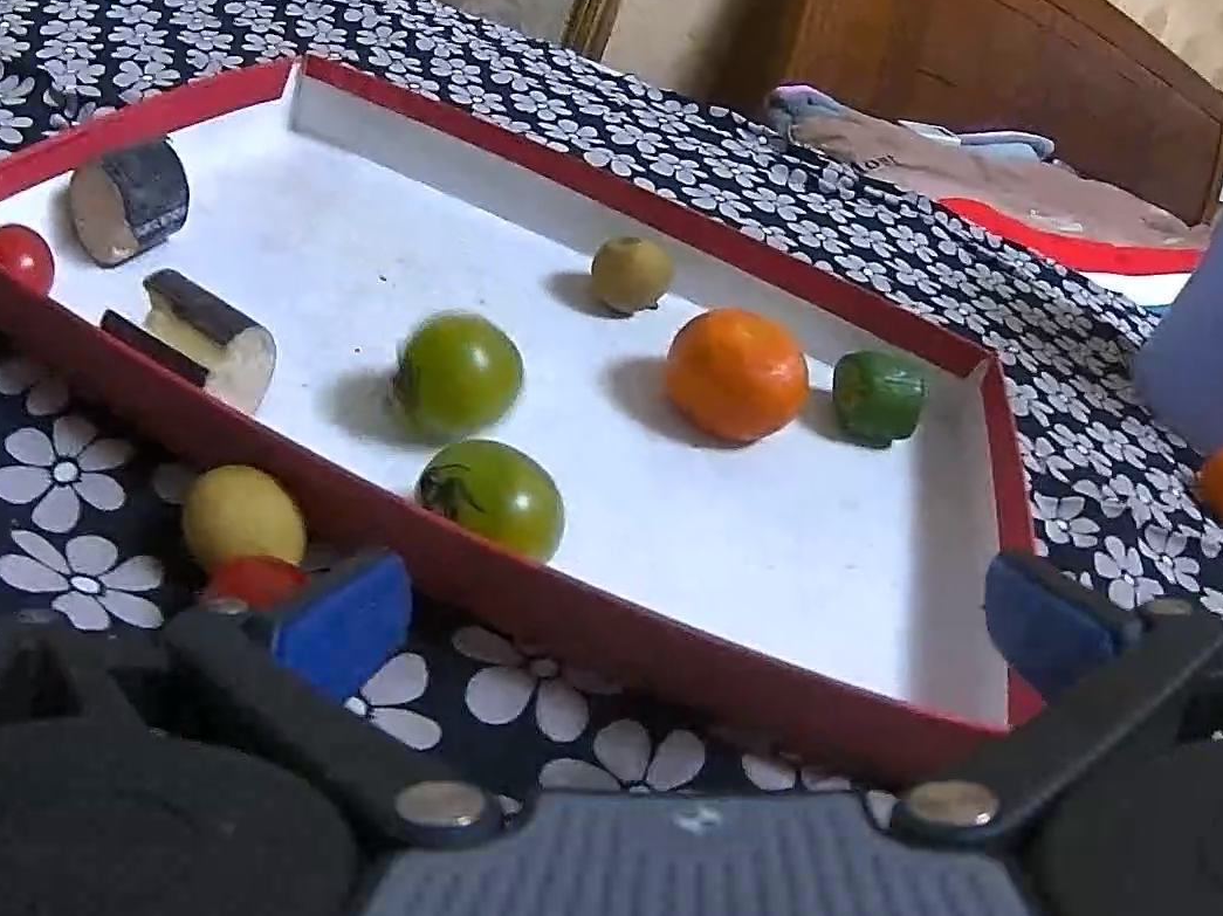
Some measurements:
> How do I get the round yellow fruit @ (x=239, y=511) to the location of the small orange fruit @ (x=733, y=369)? Answer in camera directions: left/right, up/down, forward/back. Give it in centimeters.
right: 10.4; up: 2.7; forward: 10.5
> Is the small orange fruit @ (x=733, y=369) narrow enough for the fingers, given they open to 2cm?
no
